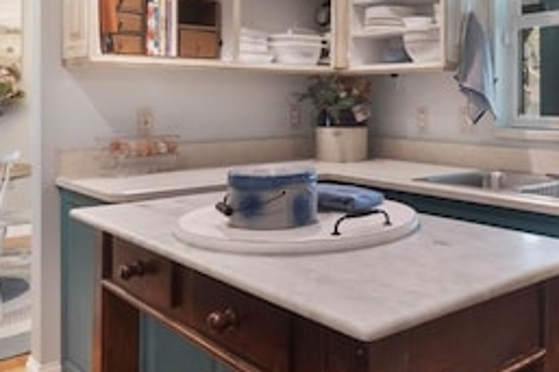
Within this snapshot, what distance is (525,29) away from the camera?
9.15ft

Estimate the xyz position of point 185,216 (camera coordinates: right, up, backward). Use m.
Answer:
(-0.21, -0.06, -1.54)

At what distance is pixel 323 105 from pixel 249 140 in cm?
44

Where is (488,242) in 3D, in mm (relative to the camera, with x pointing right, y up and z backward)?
(443, -119, -1274)

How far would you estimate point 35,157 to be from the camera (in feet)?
9.41

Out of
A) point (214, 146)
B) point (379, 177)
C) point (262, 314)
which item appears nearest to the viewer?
point (262, 314)

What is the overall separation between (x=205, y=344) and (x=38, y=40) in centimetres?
196

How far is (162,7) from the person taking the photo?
2869 millimetres

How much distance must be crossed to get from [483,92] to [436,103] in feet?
1.79

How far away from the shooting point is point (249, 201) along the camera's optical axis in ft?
4.38

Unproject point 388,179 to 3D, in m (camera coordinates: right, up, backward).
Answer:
(0.47, 0.03, -2.59)

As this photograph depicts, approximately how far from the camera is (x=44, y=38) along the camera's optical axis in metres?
2.81

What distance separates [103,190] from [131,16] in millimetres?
807

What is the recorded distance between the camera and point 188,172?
296 cm

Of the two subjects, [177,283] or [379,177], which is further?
[379,177]

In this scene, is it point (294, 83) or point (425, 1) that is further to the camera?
point (294, 83)

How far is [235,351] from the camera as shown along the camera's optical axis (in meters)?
1.25

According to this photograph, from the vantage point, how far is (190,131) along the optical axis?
3.27 meters

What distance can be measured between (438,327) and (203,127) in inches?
95.8

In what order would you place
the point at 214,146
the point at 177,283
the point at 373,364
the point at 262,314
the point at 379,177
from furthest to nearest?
1. the point at 214,146
2. the point at 379,177
3. the point at 177,283
4. the point at 262,314
5. the point at 373,364

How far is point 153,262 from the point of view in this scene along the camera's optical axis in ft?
4.92

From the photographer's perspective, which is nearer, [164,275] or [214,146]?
[164,275]

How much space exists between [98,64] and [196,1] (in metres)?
0.57
